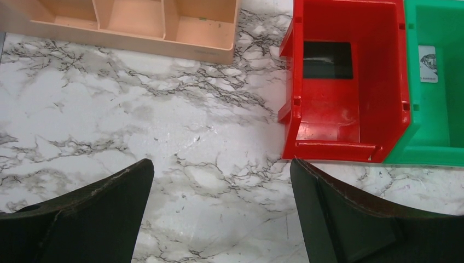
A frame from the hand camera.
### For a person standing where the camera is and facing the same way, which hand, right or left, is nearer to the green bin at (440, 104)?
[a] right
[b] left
[a] right

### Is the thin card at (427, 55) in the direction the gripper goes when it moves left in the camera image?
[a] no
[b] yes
[a] no

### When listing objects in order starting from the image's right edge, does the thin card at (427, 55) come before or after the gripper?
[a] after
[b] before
[b] before

